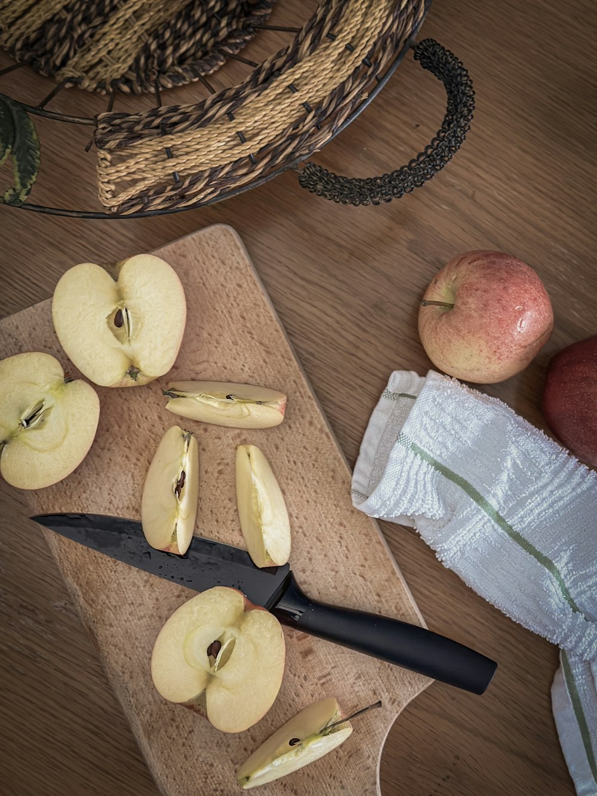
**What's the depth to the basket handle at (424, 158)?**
46.7 centimetres

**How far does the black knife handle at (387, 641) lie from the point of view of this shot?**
47.2 centimetres

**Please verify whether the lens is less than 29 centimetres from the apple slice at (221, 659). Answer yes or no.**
no

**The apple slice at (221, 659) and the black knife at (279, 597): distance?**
4.4 centimetres

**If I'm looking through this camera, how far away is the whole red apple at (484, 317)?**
46.6 centimetres

